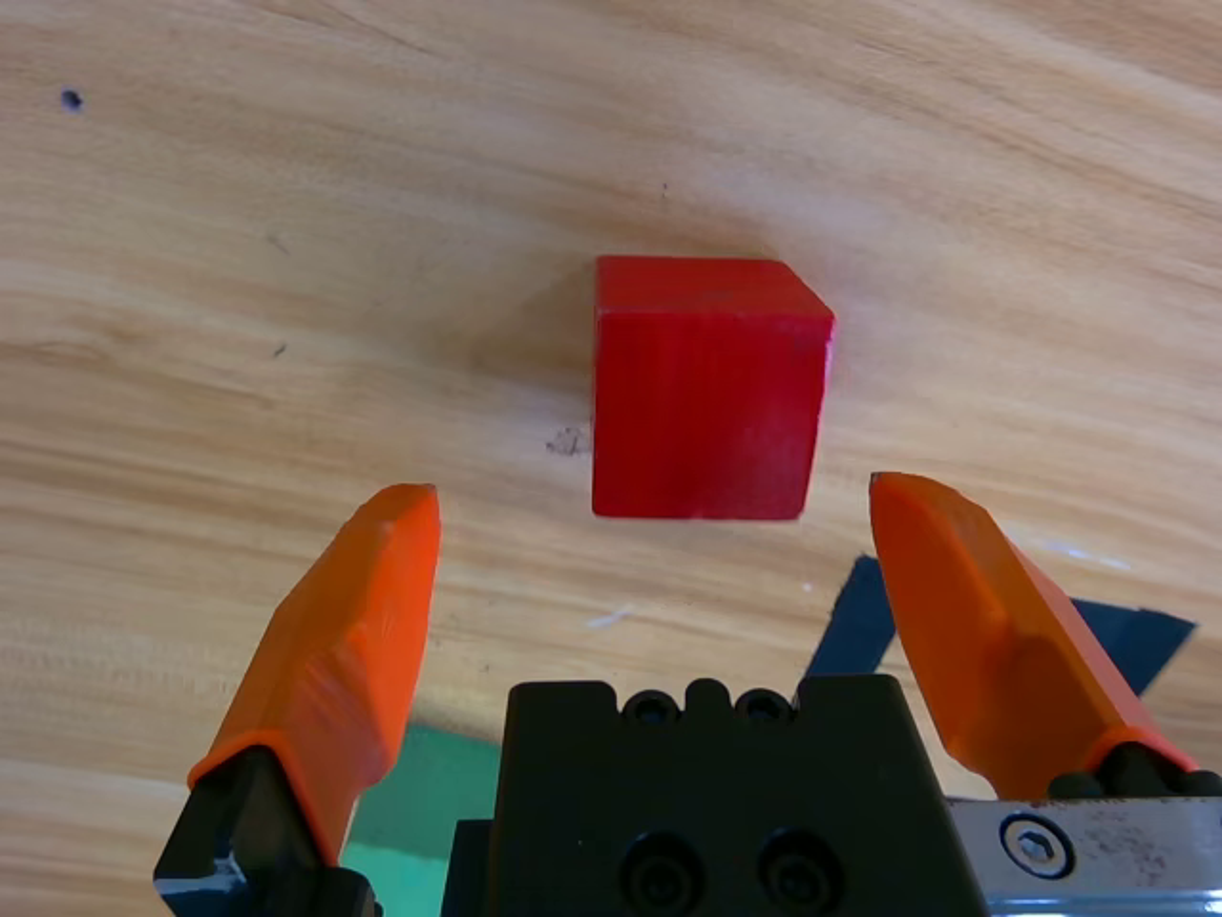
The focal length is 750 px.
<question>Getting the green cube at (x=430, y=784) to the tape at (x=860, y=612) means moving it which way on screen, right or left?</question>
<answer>right</answer>
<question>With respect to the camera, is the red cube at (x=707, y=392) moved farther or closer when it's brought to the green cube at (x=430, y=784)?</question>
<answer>farther</answer>
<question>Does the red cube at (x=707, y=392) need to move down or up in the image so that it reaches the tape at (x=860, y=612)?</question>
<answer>down</answer>
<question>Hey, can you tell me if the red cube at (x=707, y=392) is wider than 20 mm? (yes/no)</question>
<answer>yes</answer>
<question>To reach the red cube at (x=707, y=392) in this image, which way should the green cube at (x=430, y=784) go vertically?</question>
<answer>up</answer>
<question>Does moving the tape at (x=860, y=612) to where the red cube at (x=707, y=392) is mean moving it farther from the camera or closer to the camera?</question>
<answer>closer</answer>
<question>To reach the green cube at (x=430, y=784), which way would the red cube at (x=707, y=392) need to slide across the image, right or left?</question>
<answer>left</answer>
